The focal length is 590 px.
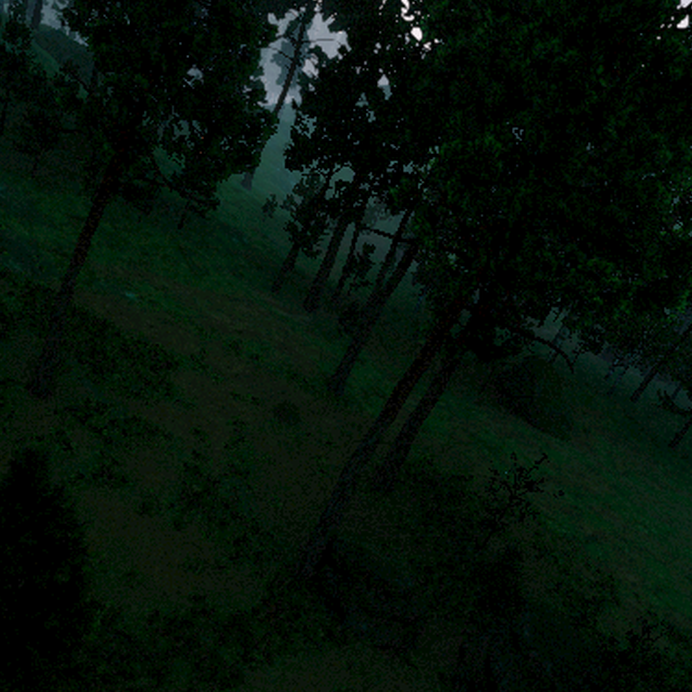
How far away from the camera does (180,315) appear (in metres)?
39.3

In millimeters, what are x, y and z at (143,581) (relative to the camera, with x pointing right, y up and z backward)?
(-7020, -8100, -20156)

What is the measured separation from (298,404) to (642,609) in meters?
22.2

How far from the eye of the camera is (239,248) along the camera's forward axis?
5896 centimetres

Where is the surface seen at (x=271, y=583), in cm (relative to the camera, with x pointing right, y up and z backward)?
(-298, -925, -2305)

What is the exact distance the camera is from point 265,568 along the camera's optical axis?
23.8m

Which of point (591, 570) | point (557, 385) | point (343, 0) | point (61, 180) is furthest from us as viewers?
point (557, 385)

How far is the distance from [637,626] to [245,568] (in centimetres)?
2150

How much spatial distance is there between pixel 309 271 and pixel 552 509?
38.1 m

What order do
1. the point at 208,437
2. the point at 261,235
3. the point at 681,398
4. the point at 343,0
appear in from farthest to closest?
1. the point at 681,398
2. the point at 261,235
3. the point at 343,0
4. the point at 208,437

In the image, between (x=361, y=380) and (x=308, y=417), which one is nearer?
(x=308, y=417)

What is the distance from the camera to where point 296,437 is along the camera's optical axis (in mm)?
33585

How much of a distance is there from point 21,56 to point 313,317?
30999 millimetres

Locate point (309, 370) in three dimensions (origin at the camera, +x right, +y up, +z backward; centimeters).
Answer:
(-265, -173, -4151)

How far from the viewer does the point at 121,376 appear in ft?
97.3

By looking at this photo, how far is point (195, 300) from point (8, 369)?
57.7 ft

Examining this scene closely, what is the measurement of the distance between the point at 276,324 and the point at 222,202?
1206 inches

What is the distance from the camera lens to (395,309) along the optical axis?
6713 cm

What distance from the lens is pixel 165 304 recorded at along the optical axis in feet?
130

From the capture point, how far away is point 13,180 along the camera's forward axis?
1571 inches

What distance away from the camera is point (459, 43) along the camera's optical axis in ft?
63.4

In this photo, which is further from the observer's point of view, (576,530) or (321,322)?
(321,322)

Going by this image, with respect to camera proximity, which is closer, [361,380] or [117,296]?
[117,296]
